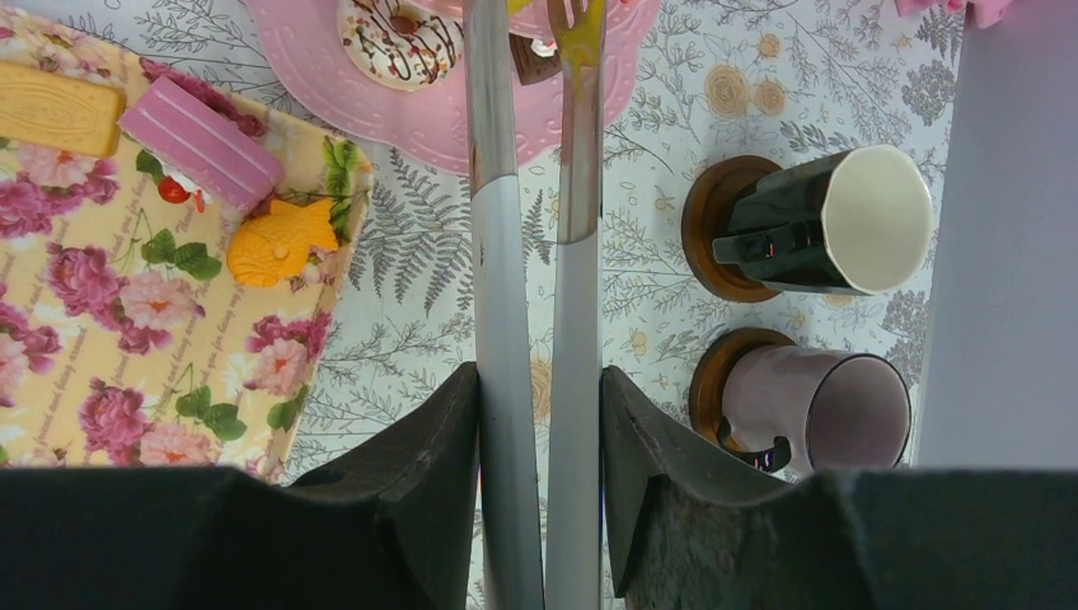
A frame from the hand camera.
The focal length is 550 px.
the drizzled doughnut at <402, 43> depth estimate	0.29m
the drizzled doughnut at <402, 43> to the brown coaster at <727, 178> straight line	0.24m
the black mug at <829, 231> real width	0.08m
